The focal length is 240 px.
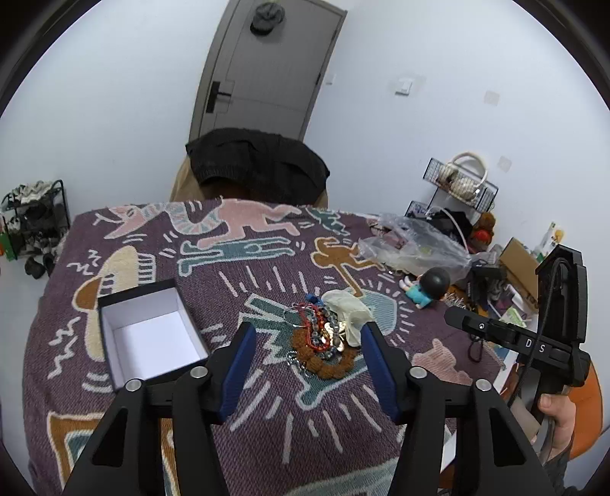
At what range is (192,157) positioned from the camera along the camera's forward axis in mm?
570

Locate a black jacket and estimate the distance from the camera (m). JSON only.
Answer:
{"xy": [259, 164], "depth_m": 0.682}

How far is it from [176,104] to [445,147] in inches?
61.82

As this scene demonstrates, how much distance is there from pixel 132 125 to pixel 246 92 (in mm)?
813

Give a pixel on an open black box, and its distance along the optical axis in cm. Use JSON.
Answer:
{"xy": [151, 336], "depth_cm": 22.8}

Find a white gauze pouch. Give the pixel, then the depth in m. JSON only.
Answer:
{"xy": [349, 311], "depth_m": 0.300}

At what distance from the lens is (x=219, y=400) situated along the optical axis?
0.223 ft

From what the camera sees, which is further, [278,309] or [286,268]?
[286,268]

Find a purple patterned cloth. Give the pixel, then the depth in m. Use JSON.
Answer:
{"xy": [244, 274], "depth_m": 0.371}

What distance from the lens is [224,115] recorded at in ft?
4.271

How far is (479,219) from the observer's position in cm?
65.2

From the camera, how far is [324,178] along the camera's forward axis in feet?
2.564

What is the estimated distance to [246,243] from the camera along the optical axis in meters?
0.440

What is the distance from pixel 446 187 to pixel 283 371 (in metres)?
0.822

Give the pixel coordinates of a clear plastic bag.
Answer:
[412,250]

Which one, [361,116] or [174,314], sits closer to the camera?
[174,314]

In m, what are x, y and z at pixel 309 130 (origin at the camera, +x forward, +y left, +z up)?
(1.619, -0.015, 1.054)

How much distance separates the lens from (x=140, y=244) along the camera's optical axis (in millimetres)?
346

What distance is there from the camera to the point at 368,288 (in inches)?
17.24

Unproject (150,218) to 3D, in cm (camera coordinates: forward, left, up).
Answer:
(40.4, 32.7, 9.9)

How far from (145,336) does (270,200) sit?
1.873ft
